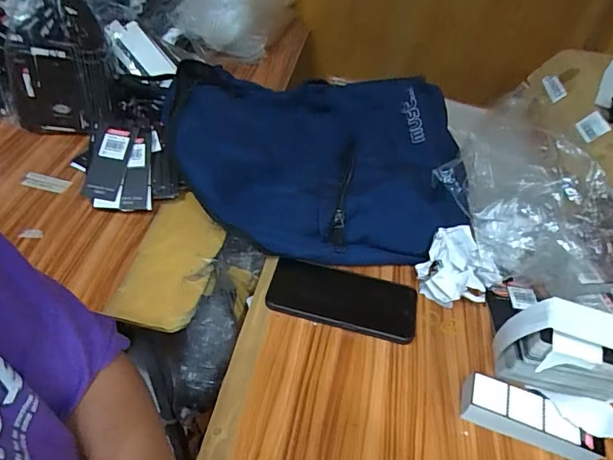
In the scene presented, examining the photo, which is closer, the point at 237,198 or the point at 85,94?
the point at 237,198

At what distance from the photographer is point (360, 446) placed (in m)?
0.41

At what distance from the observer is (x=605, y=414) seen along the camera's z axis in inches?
15.81

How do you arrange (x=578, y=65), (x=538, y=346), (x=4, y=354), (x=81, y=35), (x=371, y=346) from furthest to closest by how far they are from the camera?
(x=578, y=65) → (x=81, y=35) → (x=371, y=346) → (x=538, y=346) → (x=4, y=354)

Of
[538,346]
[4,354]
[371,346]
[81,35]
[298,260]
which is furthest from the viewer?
[81,35]

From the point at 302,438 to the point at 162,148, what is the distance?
0.41 metres

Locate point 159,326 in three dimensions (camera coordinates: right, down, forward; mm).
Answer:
(-159, 104, 472)

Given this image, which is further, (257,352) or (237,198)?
(237,198)

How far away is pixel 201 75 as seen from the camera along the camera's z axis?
2.231 feet

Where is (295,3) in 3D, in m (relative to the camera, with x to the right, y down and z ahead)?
(-0.029, -0.562, 1.131)

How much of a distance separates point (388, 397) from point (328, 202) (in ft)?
0.80

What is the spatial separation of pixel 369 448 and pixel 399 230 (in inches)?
10.09

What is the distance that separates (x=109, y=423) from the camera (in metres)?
0.29

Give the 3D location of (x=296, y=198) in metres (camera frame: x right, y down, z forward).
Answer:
(-0.013, -0.042, 0.598)

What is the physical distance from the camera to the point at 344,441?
1.354 ft

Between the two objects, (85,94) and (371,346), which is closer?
(371,346)

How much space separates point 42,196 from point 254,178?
0.29 metres

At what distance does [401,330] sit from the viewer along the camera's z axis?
19.64 inches

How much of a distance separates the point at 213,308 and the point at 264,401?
9.19 inches

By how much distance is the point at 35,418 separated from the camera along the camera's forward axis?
24.6 cm

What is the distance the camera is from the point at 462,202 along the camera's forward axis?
59.4 centimetres

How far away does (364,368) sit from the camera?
1.531 ft

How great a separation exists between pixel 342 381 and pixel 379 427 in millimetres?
56
